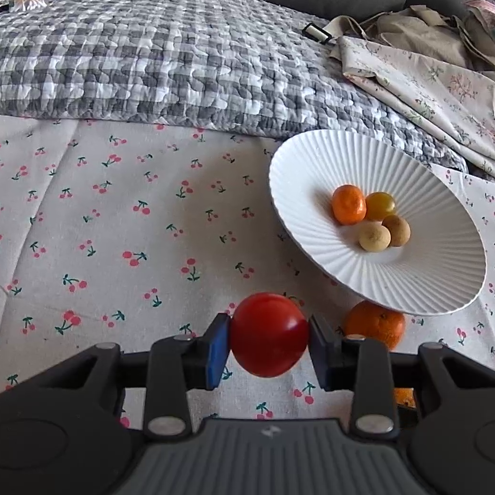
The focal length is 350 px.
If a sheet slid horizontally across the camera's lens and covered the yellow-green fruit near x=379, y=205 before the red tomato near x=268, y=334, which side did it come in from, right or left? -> right
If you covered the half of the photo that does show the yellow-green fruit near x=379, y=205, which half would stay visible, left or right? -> left
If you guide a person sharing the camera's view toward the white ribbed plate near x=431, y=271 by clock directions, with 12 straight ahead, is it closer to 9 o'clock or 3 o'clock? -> 3 o'clock
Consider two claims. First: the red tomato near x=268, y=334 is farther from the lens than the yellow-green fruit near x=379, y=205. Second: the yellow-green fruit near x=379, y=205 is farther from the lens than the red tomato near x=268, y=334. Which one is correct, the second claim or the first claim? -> the second claim
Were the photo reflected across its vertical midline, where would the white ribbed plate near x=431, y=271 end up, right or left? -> left
